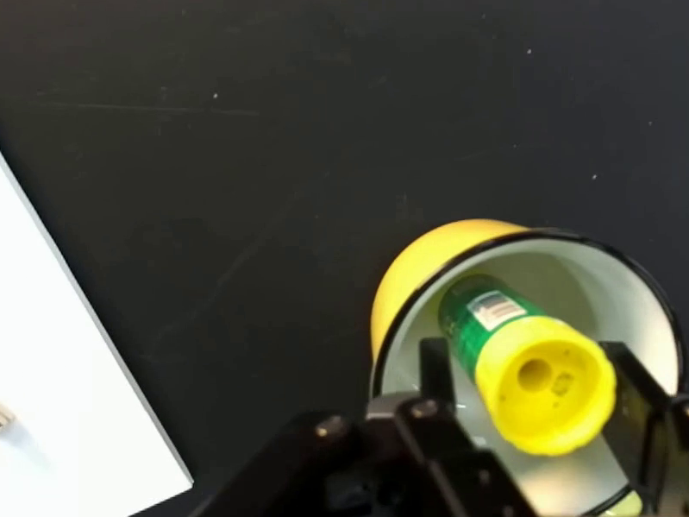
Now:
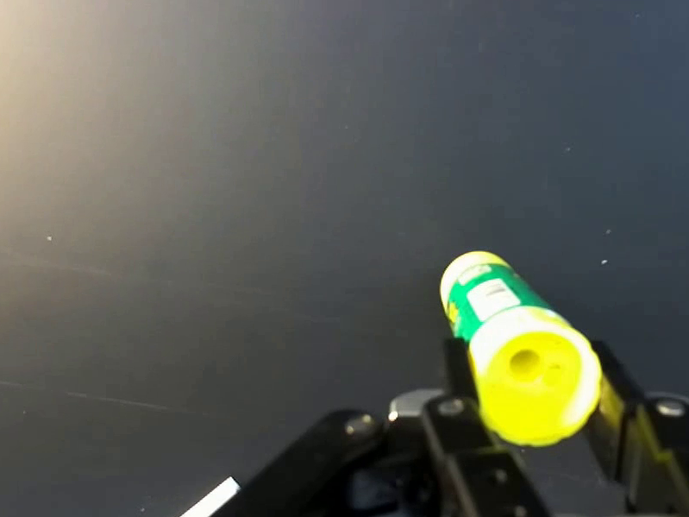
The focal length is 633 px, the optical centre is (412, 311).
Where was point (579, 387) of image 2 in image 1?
moved
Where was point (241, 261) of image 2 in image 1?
out of view
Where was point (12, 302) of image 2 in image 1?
out of view
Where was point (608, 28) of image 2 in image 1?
out of view
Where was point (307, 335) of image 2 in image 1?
out of view
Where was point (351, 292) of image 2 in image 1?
out of view
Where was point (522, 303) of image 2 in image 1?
moved
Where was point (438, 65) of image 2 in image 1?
out of view
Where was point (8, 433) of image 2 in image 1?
out of view
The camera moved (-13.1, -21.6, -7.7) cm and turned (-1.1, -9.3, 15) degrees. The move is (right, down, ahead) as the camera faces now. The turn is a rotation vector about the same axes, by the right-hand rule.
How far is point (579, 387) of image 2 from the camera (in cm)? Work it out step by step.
Match in image 1: it moved, so can't triangulate
Depth by eye ≈ 15.9 cm
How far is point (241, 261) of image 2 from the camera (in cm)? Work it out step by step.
Match in image 1: out of view, so can't triangulate
Depth by eye ≈ 27.6 cm
